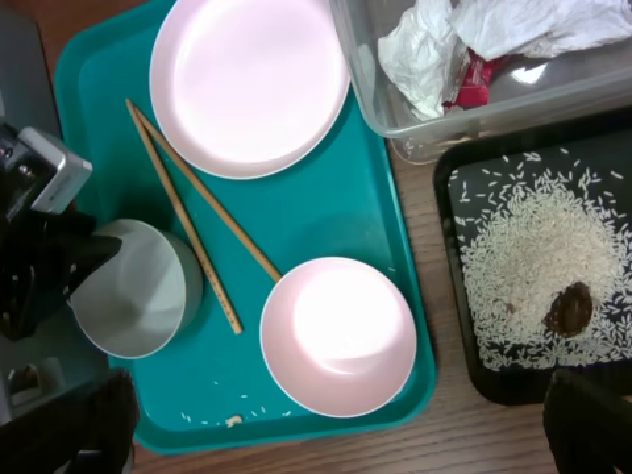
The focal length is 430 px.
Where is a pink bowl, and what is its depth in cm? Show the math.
Pixel: (337, 327)
Edge pixels: (338, 258), (338, 416)
Size in the image = 416 - 258 = 158 px
Actual size: about 11.8 cm
Distance from the camera = focal length * actual size / size in the image = 430 * 11.8 / 158 = 32.1 cm
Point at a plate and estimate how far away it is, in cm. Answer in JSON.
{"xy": [250, 78], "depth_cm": 37.5}
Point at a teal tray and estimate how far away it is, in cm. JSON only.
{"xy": [317, 211], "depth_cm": 36.5}
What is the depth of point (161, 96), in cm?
38.1
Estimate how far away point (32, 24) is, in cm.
43.3
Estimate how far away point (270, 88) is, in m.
0.37
